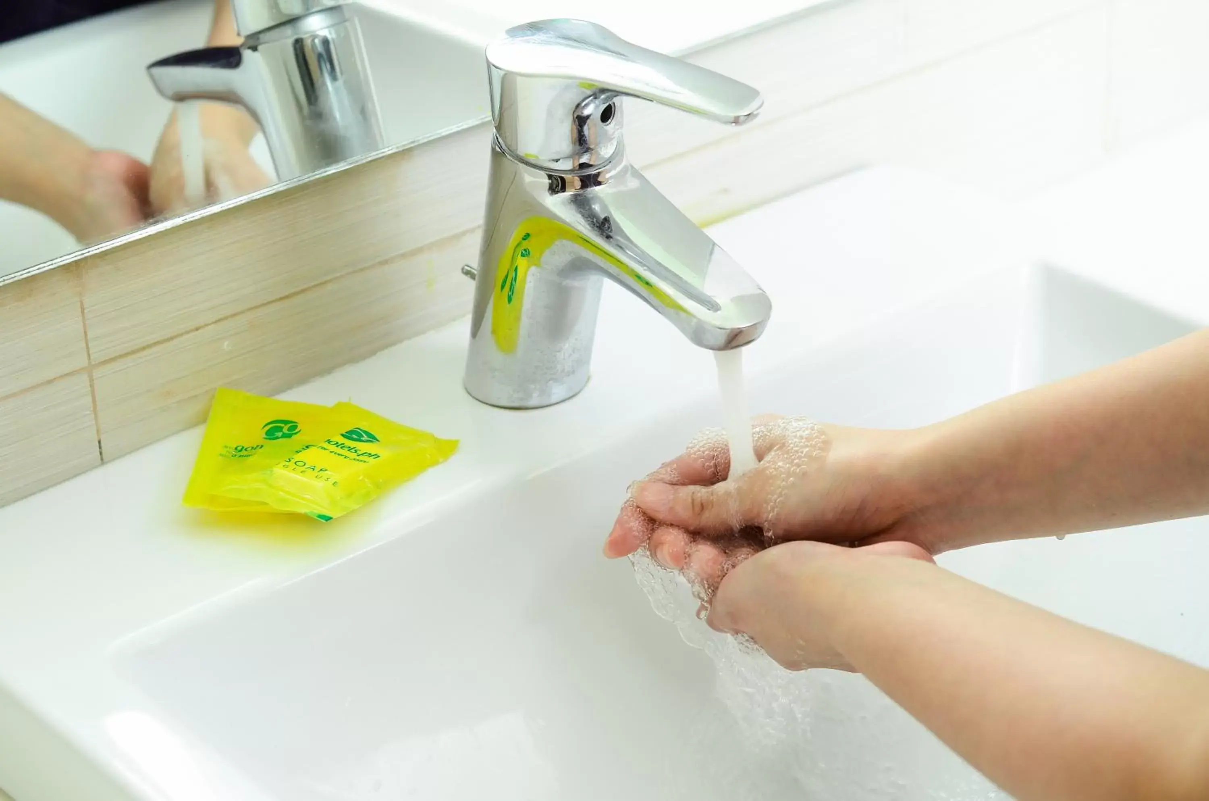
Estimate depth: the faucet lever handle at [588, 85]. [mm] approximately 822 millimeters
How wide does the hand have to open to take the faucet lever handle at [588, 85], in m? approximately 0.056 meters
